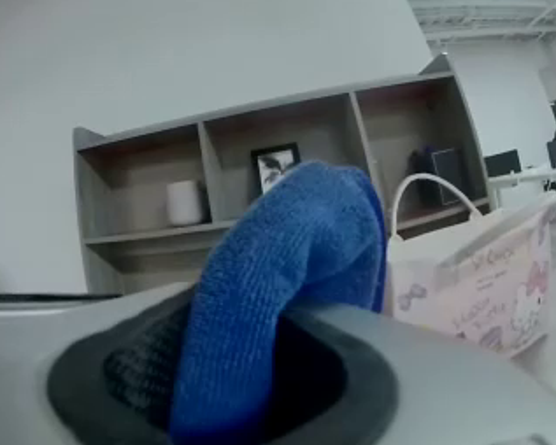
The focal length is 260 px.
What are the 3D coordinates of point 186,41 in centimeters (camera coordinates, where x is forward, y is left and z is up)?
(62.3, 26.0, 53.1)

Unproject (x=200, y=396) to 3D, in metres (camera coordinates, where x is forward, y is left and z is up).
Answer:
(0.078, 0.022, -0.056)

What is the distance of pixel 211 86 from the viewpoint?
2.086ft

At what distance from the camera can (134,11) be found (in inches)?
23.99

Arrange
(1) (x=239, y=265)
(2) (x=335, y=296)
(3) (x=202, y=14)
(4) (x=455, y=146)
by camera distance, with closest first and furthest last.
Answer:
(1) (x=239, y=265) → (2) (x=335, y=296) → (4) (x=455, y=146) → (3) (x=202, y=14)

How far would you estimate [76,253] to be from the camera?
676mm

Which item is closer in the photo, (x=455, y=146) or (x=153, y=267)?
(x=455, y=146)

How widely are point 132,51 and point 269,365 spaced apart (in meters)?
0.899

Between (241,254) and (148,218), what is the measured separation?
24.78 inches

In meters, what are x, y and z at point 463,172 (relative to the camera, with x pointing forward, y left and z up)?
(0.545, -0.421, 0.092)

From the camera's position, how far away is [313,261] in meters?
0.098

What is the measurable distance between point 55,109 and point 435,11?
4094 millimetres

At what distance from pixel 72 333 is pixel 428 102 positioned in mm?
773

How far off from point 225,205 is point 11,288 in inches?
34.93

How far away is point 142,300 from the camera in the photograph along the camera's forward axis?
88 millimetres

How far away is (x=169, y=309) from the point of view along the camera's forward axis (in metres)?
0.087

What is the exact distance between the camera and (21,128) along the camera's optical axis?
0.638 metres

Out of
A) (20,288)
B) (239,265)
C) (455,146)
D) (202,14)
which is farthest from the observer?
(20,288)

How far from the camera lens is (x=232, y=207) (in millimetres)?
634

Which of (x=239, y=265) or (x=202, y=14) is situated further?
(x=202, y=14)

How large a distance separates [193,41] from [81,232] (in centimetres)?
61.3

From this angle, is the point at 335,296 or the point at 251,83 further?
the point at 251,83

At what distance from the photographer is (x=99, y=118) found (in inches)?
25.12
